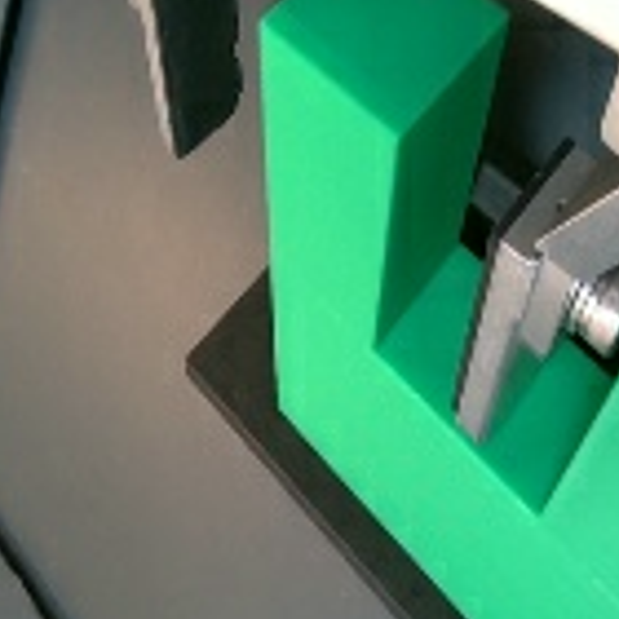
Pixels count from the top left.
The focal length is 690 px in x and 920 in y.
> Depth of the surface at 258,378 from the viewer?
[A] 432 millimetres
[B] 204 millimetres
B
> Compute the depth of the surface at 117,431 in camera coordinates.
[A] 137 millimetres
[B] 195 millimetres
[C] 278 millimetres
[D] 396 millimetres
C
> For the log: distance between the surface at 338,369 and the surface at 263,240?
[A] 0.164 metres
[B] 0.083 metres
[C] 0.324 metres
B
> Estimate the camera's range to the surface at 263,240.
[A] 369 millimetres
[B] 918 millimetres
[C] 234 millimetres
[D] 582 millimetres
C
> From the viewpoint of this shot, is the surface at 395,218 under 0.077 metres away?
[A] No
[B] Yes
A
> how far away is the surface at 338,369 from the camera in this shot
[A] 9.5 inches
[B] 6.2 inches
B
